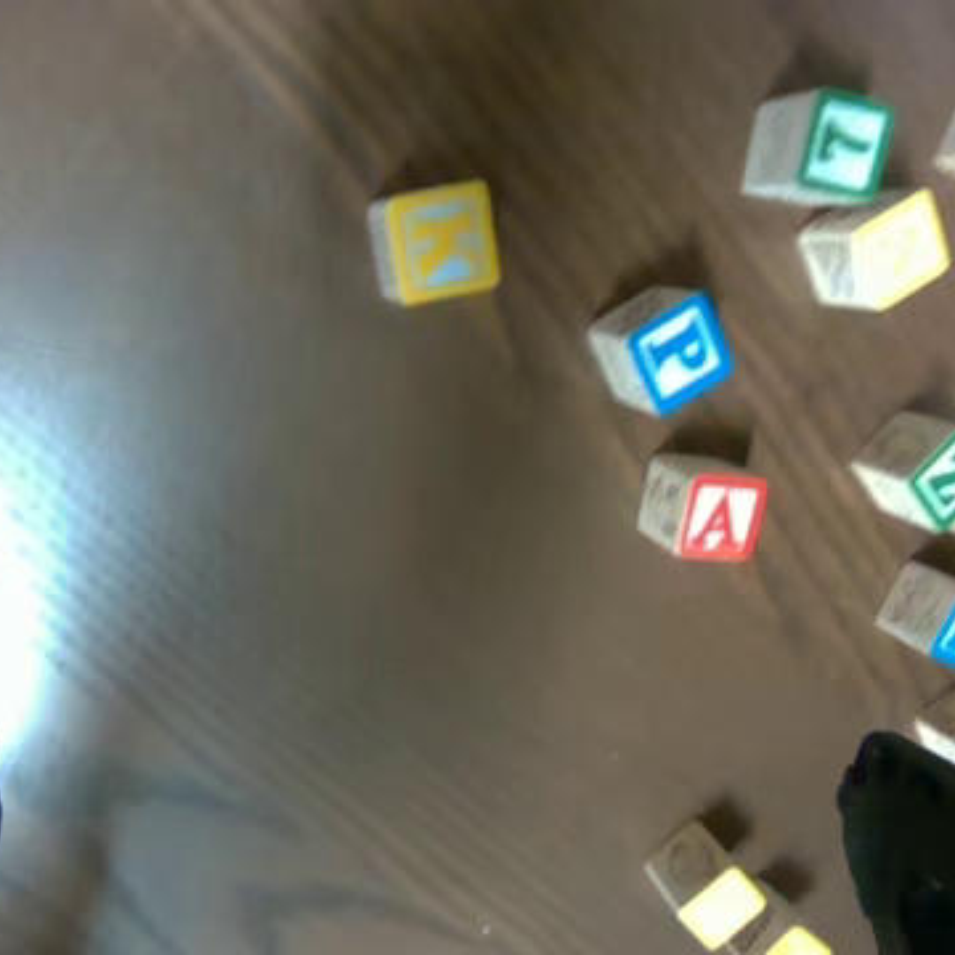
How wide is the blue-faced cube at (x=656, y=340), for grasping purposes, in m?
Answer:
0.040 m
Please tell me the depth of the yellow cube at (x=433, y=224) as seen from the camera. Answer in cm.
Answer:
24.7 cm
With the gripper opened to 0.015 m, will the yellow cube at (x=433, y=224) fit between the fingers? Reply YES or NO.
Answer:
NO
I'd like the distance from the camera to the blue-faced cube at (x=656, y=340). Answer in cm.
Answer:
27.3 cm
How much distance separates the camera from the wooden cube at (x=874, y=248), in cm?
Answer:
28.1 cm
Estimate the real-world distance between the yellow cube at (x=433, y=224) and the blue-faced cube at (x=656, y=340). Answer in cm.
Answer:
8.1 cm
